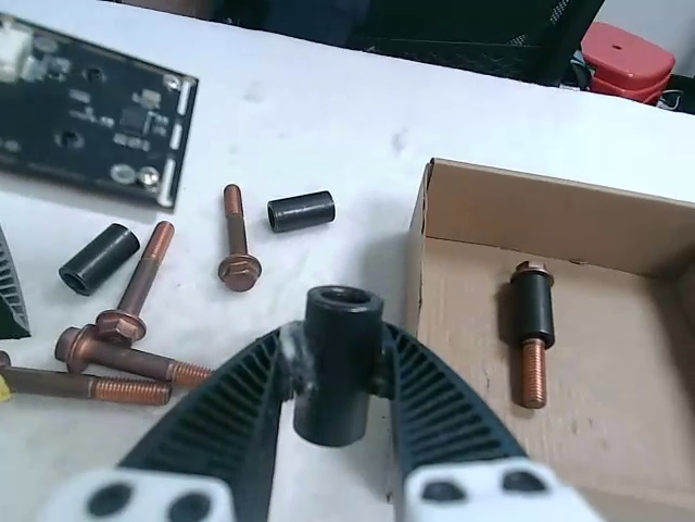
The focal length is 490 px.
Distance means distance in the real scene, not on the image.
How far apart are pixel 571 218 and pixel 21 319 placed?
26.3 centimetres

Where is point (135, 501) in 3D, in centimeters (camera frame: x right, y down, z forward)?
(-3.3, 3.5, 7.2)

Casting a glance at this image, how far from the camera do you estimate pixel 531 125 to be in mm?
387

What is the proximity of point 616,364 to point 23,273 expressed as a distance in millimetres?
291

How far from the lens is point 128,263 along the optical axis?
0.807 ft

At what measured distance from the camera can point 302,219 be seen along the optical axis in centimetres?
26.7

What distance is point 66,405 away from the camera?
19.5cm

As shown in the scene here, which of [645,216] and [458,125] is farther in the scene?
[458,125]

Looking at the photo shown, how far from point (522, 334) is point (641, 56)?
4.477ft

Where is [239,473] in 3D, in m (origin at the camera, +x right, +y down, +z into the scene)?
(-0.020, 0.035, 0.082)

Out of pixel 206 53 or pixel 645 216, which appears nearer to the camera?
pixel 645 216

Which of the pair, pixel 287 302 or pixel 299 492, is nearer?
pixel 299 492

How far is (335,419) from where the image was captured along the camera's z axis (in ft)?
0.397

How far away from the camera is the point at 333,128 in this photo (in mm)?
355

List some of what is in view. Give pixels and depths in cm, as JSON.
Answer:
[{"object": "black sleeve", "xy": [335, 326], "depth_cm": 11.6}, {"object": "cardboard box", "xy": [565, 216], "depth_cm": 25.8}]

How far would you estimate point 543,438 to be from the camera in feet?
0.688

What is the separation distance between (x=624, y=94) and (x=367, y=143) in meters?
1.170

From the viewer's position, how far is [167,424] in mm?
92
